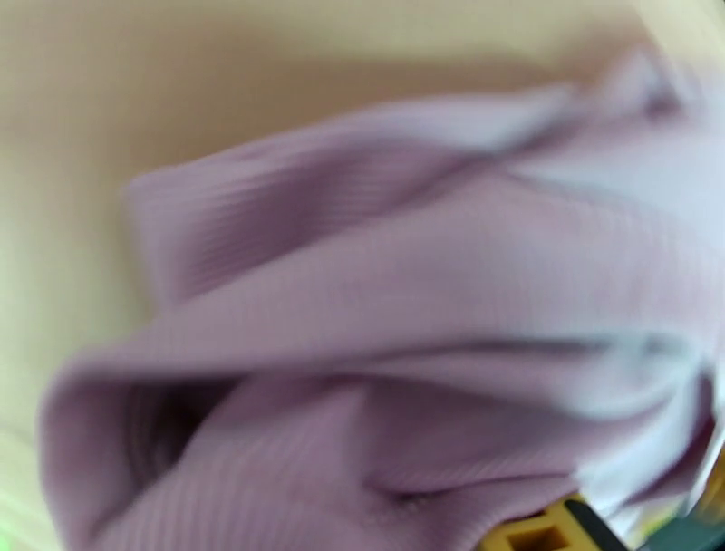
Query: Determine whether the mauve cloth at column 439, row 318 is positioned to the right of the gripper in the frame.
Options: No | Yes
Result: Yes
